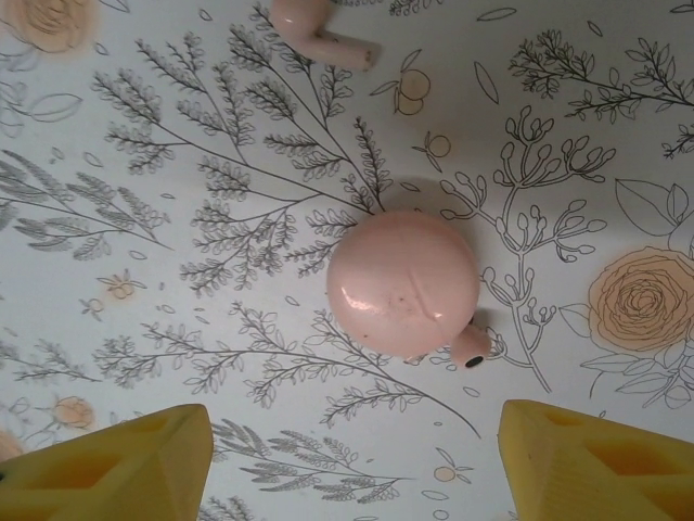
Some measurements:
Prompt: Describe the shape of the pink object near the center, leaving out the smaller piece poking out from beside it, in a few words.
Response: Round with smooth edges

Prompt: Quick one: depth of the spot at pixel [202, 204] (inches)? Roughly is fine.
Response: About 6 inches.

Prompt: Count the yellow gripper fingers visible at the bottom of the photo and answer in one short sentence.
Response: There are two yellow gripper fingers.

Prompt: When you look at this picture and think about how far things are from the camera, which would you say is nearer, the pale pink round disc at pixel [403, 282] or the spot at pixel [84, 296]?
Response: The pale pink round disc at pixel [403, 282].

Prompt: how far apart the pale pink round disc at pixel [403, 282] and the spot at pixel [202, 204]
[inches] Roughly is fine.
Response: About 3 inches.

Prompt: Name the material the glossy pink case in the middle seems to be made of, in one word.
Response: Plastic

